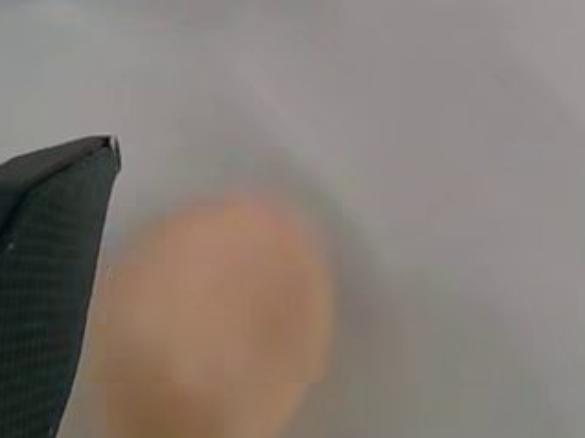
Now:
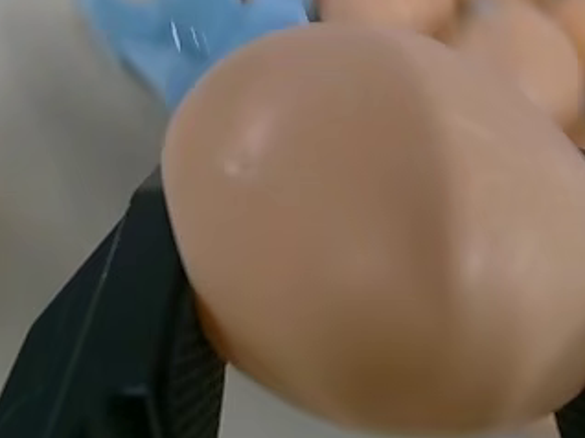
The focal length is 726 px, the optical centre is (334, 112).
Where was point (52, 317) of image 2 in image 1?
on the gripper
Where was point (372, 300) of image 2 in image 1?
out of view
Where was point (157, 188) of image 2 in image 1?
on the gripper
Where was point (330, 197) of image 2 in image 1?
out of view
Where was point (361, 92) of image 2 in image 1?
out of view
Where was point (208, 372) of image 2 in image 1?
on the gripper
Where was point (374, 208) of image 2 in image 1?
out of view
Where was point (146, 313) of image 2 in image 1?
on the gripper
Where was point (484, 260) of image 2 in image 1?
out of view
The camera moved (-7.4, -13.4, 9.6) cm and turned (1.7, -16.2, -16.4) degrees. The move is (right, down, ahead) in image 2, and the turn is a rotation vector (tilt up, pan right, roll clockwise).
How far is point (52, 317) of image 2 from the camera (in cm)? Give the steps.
Same point in image 1: it moves with the camera, so can't triangulate
Estimated depth ≈ 6.4 cm
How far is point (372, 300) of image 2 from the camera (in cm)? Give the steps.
Same point in image 1: out of view, so can't triangulate
Estimated depth ≈ 6.3 cm
